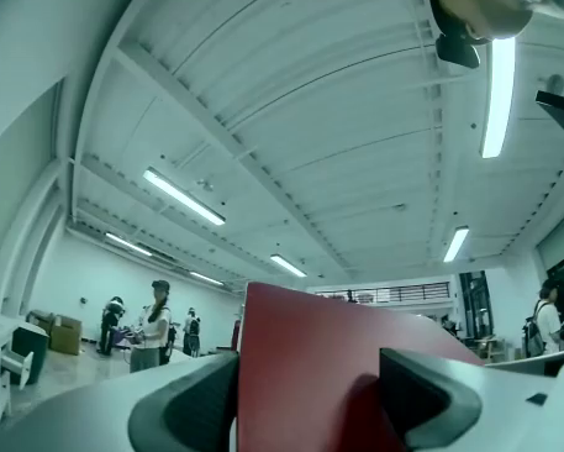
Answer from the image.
The estimated depth of the spot at (161,290) from the camera is six feet.
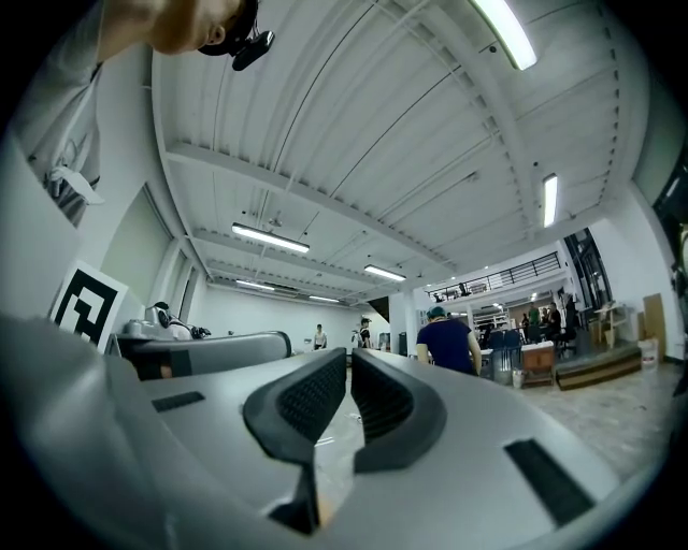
The estimated depth of the spot at (491,346) from the camera is nine feet.
